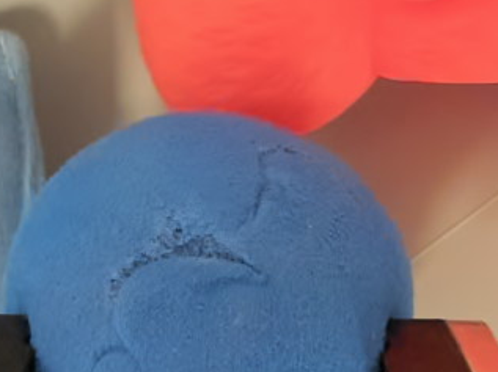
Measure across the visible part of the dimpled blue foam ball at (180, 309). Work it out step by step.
True size: about 5.3 cm
Edge pixels: (10, 309), (412, 309)
Size in the image = 412 - 10 = 402 px
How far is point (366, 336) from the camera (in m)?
0.099
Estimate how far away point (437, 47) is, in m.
0.118
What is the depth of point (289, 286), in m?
0.095
